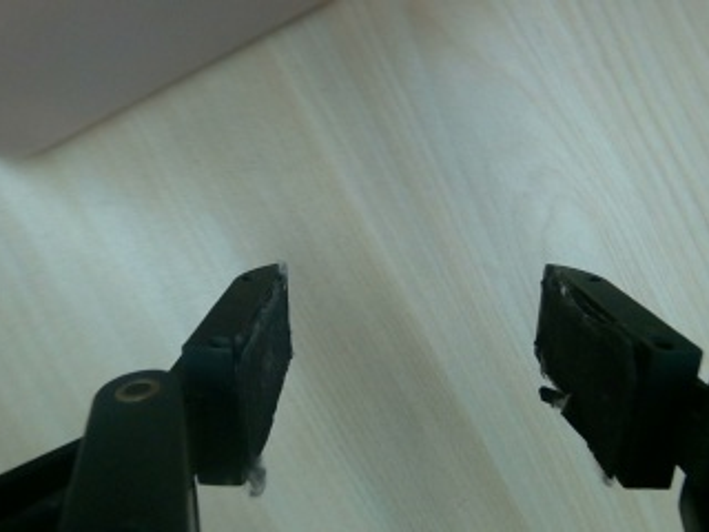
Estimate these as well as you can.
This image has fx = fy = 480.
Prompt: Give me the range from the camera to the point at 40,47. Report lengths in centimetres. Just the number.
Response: 11.2

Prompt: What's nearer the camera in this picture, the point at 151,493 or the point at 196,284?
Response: point at 151,493

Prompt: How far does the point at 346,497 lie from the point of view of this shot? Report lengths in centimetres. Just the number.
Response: 17.7

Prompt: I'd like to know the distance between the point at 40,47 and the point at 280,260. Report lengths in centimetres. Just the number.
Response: 8.9

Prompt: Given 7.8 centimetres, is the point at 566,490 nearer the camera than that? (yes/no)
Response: No.

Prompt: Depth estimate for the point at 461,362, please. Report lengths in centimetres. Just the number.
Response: 17.8

